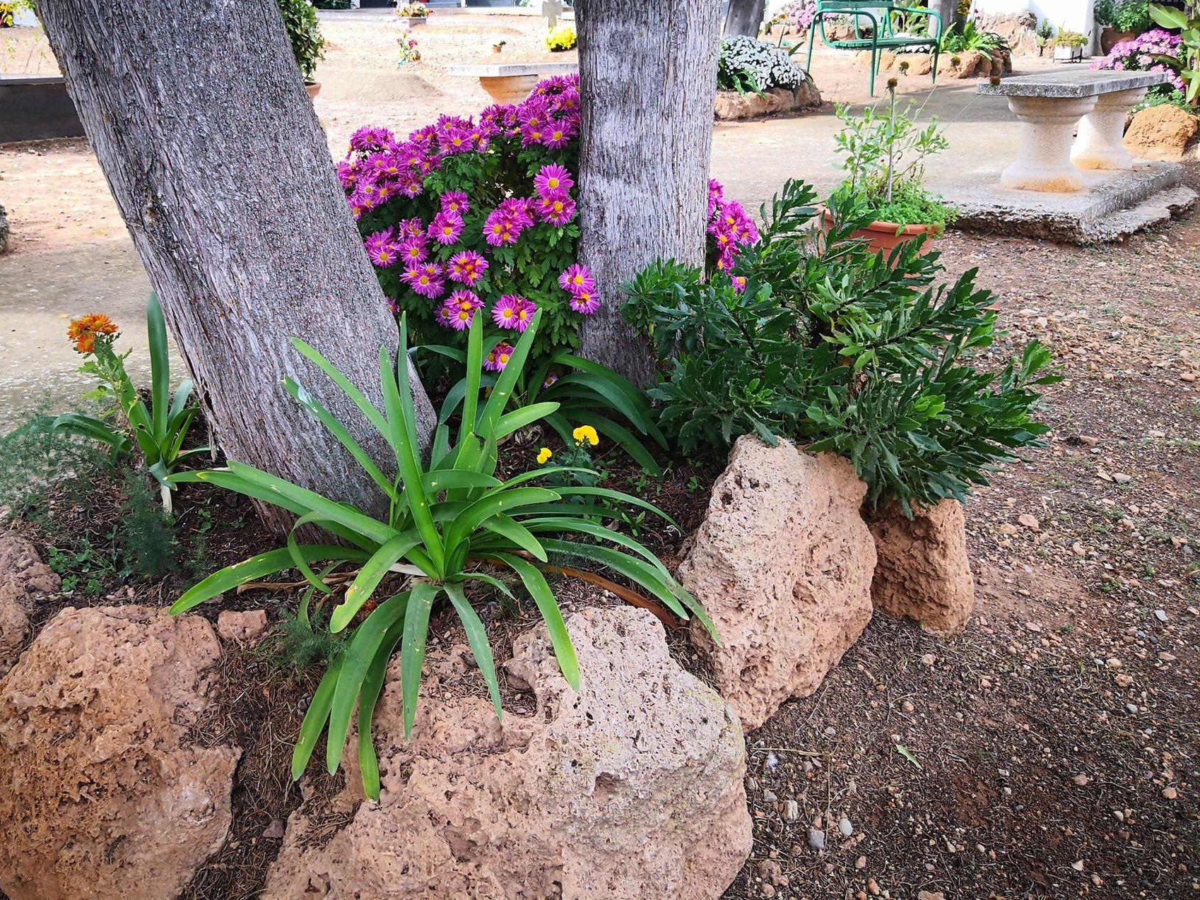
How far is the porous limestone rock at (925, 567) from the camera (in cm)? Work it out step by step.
Endpoints: (944, 499), (944, 634)
Physical size ≈ 32.1 cm
Apparent size = 634 - 499 = 135 px
Focal length ≈ 1010 px
Depth = focal length * physical size / apparent size = 1010 * 32.1 / 135 = 240.2 cm
